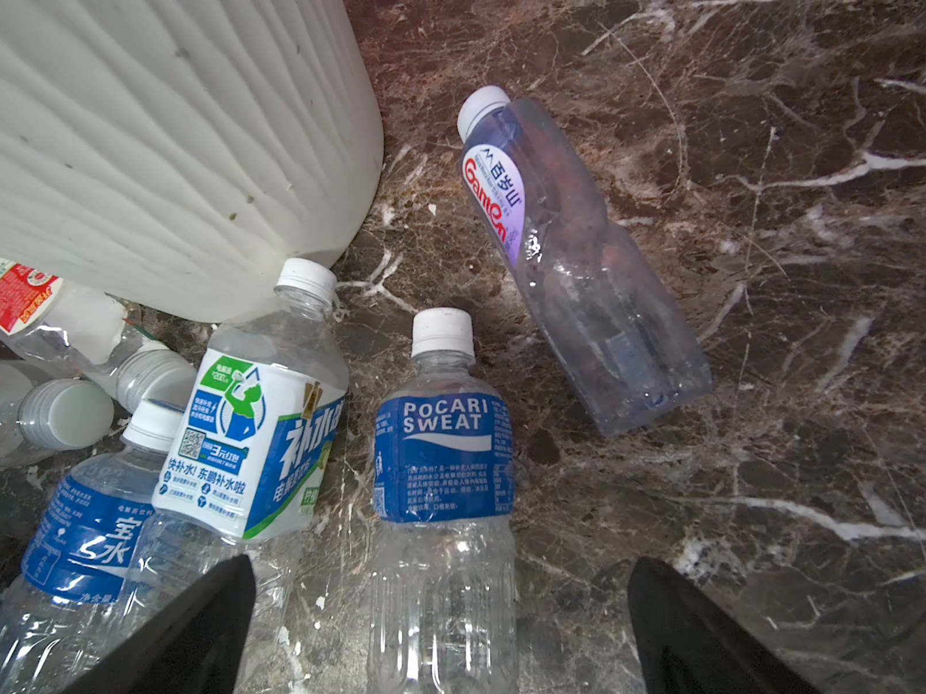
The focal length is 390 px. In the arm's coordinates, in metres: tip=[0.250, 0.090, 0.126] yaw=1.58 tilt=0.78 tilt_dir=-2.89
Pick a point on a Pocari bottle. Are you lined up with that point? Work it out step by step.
Pocari bottle: at (444, 584)
Where the gripper would land if lowered vertically: (470, 544)
Error right in the picture ≈ -0.009 m
Error up in the picture ≈ -0.013 m
Picture right, in the arm's axes = (cos(yaw), sin(yaw)) = (cos(1.58), sin(1.58)) = (-0.009, 1.000)
Picture up, in the arm's axes = (-sin(yaw), cos(yaw)) = (-1.000, -0.009)
Move = error right × picture right + error up × picture up = -0.009 × (-0.009, 1.000) + (-0.013) × (-1.000, -0.009) = (0.013, -0.009) m
New position = tip + move = (0.250, 0.090) + (0.013, -0.009) = (0.263, 0.081) m
Length of the move = √(0.013² + (-0.009)²) = 0.016 m
Lined up (within 0.02 m)? 0.016 < 0.02, so yes
